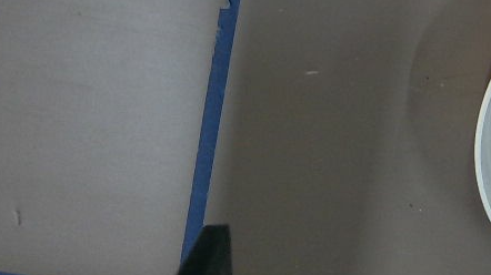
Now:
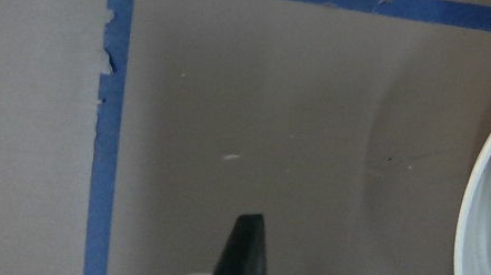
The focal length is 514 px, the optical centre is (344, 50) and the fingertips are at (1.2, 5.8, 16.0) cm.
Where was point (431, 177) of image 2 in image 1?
[457, 93]
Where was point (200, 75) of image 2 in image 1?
[291, 11]
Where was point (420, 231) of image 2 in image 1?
[447, 133]
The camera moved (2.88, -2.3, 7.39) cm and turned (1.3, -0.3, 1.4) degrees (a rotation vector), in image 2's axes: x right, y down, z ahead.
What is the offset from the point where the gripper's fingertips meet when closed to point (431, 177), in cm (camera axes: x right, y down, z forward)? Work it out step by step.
Same point in image 1: (457, 93)
Lens distortion: small
With the camera's turn undone = (457, 93) rotated by (-1.3, 0.3, -1.4) degrees = (461, 102)
Shift in y = 102 − 177 = -75 px
Pixels from centre = 102 − 50 = 52 px
Depth = (focal length × move down − pixels from centre × move ahead) / shift = (514 × (-2.3) − 52 × 7.39) / (-75) = (-1182.2 − 384.28) / (-75) = -1566.48 / (-75) = 20.9 cm
Right of the camera = (x − centre x) × depth / focal length = (431 − 344) × 20.9 / 514 = 3.5 cm
Down from the camera = (y − centre y) × depth / focal length = (177 − 50) × 20.9 / 514 = 5.2 cm
Offset = (right, down, depth) − fingertips = (3.5, 5.2, 20.9) − (1.2, 5.8, 16.0) = (2.3, -0.6, 4.9) cm
Between the fingers? no
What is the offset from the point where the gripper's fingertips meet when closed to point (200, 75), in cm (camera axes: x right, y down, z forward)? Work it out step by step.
Same point in image 1: (291, 11)
Lens distortion: small
With the camera's turn undone = (291, 11) rotated by (-1.3, 0.3, -1.4) degrees = (293, 24)
Shift in x = 293 − 200 = 93 px
Pixels from centre = 293 − 344 = -51 px
Depth = (focal length × move right − pixels from centre × move ahead) / shift = (514 × 2.88 − (-51) × 7.39) / 93 = (1480.32 − (-376.89)) / 93 = 1857.21 / 93 = 20.0 cm
Right of the camera = (x − centre x) × depth / focal length = (200 − 344) × 20.0 / 514 = -5.6 cm
Down from the camera = (y − centre y) × depth / focal length = (75 − 50) × 20.0 / 514 = 1.0 cm
Offset = (right, down, depth) − fingertips = (-5.6, 1.0, 20.0) − (1.2, 5.8, 16.0) = (-6.8, -4.8, 4.0) cm
Between the fingers? no
